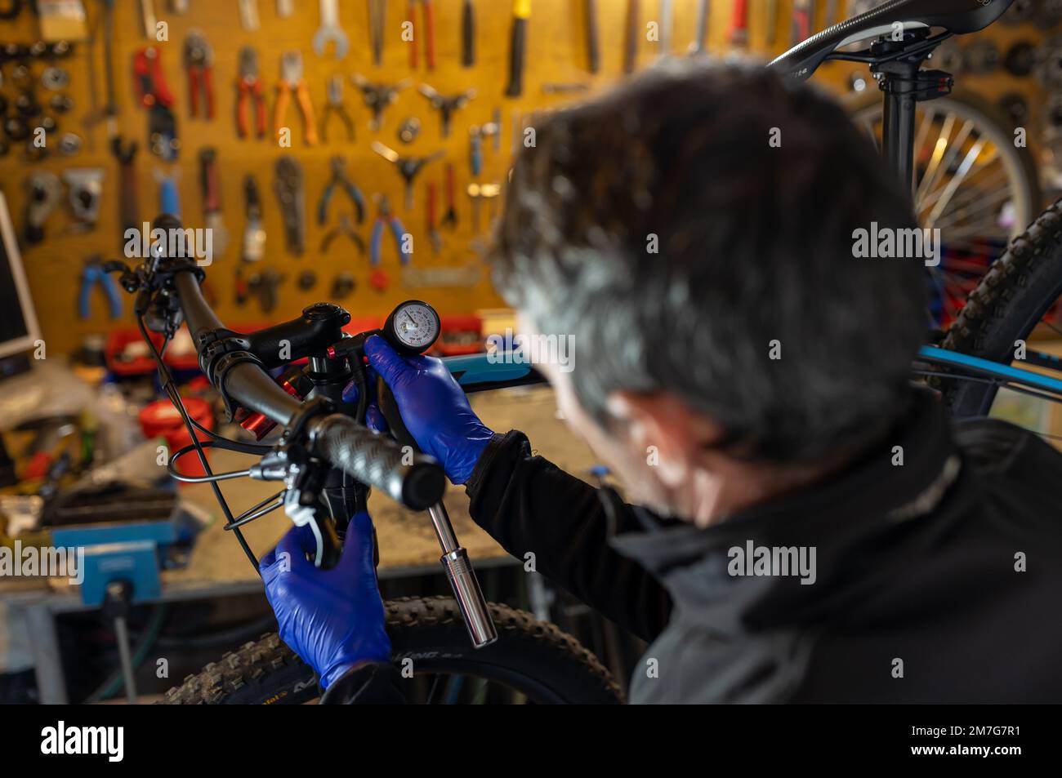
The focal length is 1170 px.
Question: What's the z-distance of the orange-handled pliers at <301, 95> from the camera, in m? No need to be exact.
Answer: around 2.54 m

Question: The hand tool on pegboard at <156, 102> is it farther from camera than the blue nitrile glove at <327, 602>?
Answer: yes

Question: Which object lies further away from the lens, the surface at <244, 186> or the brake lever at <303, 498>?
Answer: the surface at <244, 186>

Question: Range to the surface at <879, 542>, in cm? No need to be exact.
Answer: around 77 cm

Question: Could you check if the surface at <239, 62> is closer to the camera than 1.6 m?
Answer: no

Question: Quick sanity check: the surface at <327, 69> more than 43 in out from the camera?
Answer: yes

